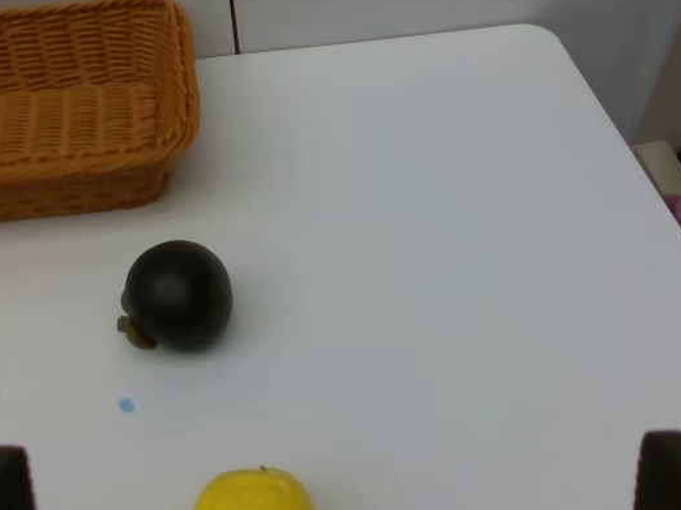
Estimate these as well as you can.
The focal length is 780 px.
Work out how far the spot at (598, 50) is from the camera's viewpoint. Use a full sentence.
In this image, the depth of the spot at (598, 50) is roughly 736 mm.
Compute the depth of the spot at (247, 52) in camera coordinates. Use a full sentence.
The camera's distance to the spot at (247, 52) comes out to 680 mm.
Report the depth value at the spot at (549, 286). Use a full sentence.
The estimated depth of the spot at (549, 286) from the camera is 496 mm.
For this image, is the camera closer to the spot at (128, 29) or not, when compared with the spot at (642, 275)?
no
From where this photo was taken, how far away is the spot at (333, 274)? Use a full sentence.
Relative to the camera, the spot at (333, 274) sits at a depth of 504 mm.
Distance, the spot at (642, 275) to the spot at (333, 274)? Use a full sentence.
The spot at (642, 275) and the spot at (333, 274) are 192 mm apart.
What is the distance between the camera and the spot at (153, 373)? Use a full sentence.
From where the picture was taken, the spot at (153, 373) is about 450 mm away.
